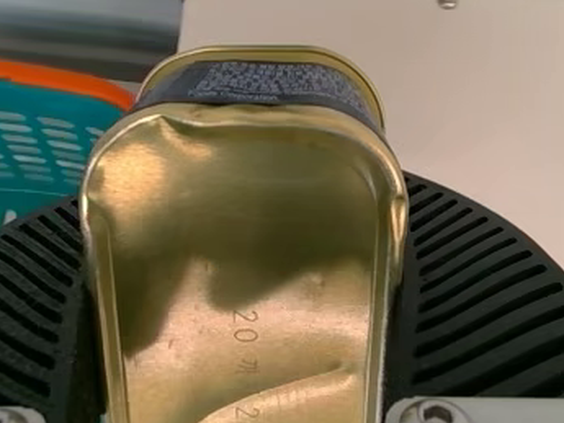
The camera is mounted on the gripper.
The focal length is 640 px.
For the spot at <540, 316> and the spot at <471, 136>, whose distance to the camera is larger?
A) the spot at <471, 136>
B) the spot at <540, 316>
A)
Checking: how far is the can at <244, 356> from my camera right now?
A) 105 millimeters
B) 422 millimeters
C) 211 millimeters
D) 846 millimeters
A)
Who is nearer to the camera, the spot at <236, 307> or the spot at <430, 53>?
A) the spot at <236, 307>
B) the spot at <430, 53>
A)
please estimate depth for the spot at <59, 51>
A) 275 millimeters
B) 605 millimeters
C) 1329 millimeters
D) 125 millimeters
B)
camera to the spot at <250, 245> distance pls
A) 99 millimeters
B) 36 millimeters
C) 59 millimeters
D) 21 millimeters
A)
How far into the scene is the spot at <514, 15>, counting from the camera?
A) 411 millimeters
B) 281 millimeters
A)
How far are the spot at <236, 307> and the can at <244, 356> from each other?
9 millimeters.
